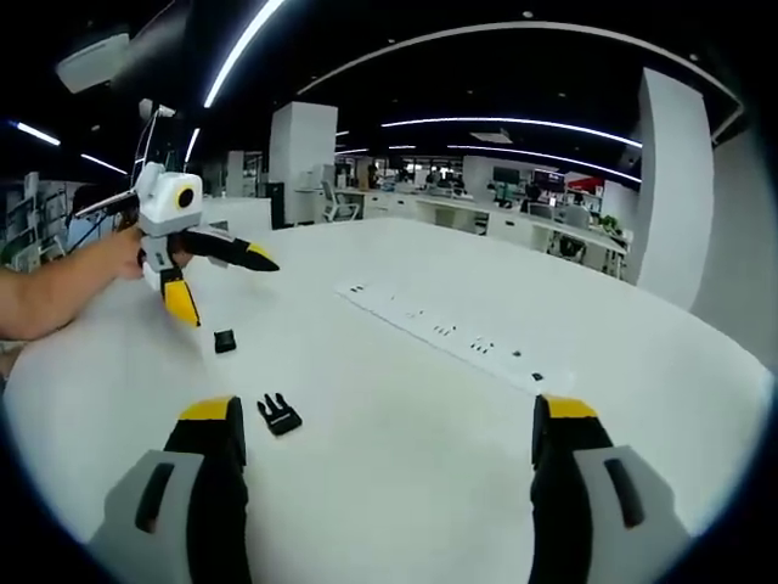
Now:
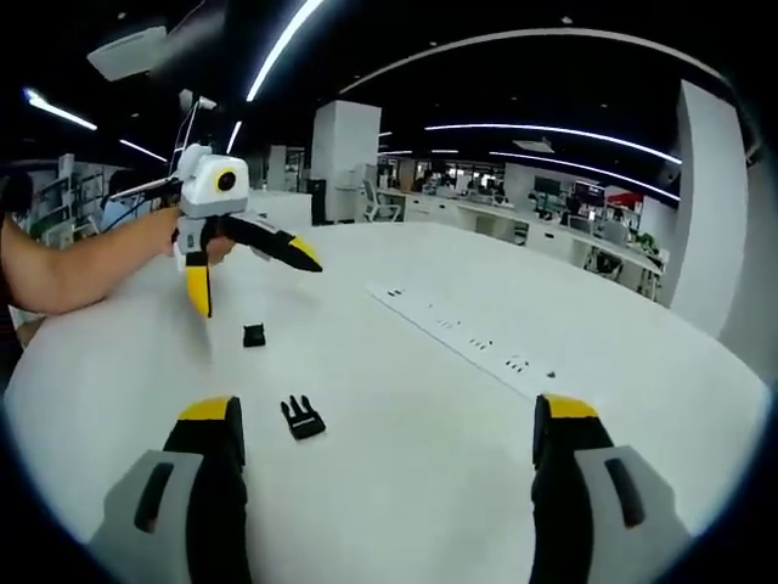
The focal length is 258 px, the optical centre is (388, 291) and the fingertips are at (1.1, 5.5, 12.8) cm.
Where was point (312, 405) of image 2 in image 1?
[286, 401]
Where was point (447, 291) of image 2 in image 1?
[411, 284]
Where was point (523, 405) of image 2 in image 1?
[499, 387]
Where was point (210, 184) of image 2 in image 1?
[171, 202]
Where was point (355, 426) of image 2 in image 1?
[334, 422]
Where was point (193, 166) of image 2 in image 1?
[152, 184]
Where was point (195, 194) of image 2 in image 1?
[156, 212]
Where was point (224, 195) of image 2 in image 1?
[183, 211]
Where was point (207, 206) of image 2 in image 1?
[167, 223]
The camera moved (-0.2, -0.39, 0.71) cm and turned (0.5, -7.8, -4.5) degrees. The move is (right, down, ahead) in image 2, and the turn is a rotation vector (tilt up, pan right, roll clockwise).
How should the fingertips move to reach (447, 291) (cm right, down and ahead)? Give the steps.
In image 1: (411, 284)
Lens distortion: small
With the camera's turn undone = (411, 284) rotated by (-0.5, 7.8, 4.5) degrees = (447, 289)
Disparity in y = 289 − 291 = -2 px, too small to triangulate
Depth by eye ≈ 34.0 cm
Right of the camera ≈ 8.0 cm
Down from the camera ≈ 0.0 cm
Offset = (right, down, depth) − fingertips = (8.0, 0.0, 34.0) − (1.1, 5.5, 12.8) = (6.9, -5.5, 21.2) cm
Would closing now pinch that exact spot? no
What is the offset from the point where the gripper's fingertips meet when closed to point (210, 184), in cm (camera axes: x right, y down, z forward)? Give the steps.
In image 1: (171, 202)
Lens distortion: too large to triangulate
Depth by eye ≈ 17.1 cm
Right of the camera ≈ -15.4 cm
Down from the camera ≈ -9.3 cm
Offset = (right, down, depth) − fingertips = (-15.4, -9.3, 17.1) − (1.1, 5.5, 12.8) = (-16.5, -14.8, 4.3) cm
Would closing now pinch that exact spot? no
